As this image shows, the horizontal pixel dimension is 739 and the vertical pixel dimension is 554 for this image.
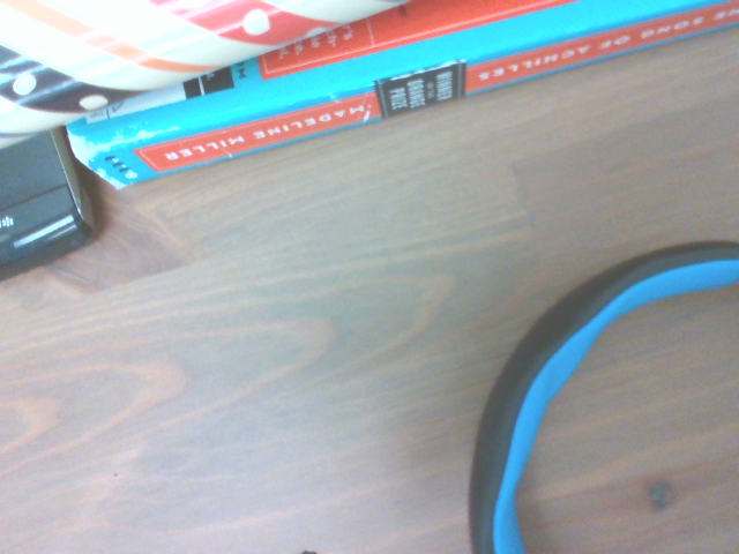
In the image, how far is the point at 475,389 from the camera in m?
0.197

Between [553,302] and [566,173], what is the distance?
0.120 ft

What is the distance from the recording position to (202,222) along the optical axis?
0.205 m

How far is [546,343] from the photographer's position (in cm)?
16.9

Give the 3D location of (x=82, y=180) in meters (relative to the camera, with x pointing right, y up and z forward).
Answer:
(-0.082, 0.026, 0.201)

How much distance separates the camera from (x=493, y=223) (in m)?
0.199

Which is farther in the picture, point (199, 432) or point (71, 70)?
point (199, 432)

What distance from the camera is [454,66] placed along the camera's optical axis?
17.5cm

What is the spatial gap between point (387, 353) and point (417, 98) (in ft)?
0.234

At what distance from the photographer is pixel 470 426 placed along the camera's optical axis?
196 mm

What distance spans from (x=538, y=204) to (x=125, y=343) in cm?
12.6

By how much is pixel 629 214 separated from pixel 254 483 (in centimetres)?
13.0

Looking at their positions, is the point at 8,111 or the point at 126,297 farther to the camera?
the point at 126,297

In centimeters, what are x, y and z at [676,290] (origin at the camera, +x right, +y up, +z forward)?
(7.3, -0.5, 16.8)

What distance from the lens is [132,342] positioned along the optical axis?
0.674ft

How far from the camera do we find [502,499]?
0.166 meters

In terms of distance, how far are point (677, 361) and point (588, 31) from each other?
0.300 feet

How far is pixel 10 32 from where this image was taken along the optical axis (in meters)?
0.133

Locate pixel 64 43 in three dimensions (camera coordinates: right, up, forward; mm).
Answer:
(-59, 44, 135)

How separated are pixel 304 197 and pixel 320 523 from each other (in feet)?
0.305
